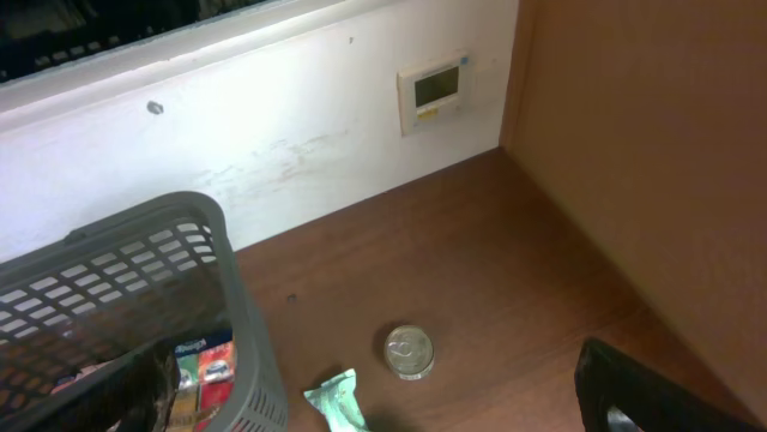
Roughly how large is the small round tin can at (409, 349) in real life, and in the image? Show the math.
True size ≈ 7.7 cm
Edges: (409, 325), (409, 379)
Apparent size = 379 - 325 = 54 px
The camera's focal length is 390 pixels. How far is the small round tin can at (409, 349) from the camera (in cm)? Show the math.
Depth = focal length · true size / apparent size = 390 · 7.7 / 54 = 55.6 cm
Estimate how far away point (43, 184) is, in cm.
51.2
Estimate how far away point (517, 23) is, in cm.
63.8
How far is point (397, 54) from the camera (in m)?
0.590
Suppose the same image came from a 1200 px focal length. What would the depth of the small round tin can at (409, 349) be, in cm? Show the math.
Depth = focal length · true size / apparent size = 1200 · 7.7 / 54 = 171.1 cm
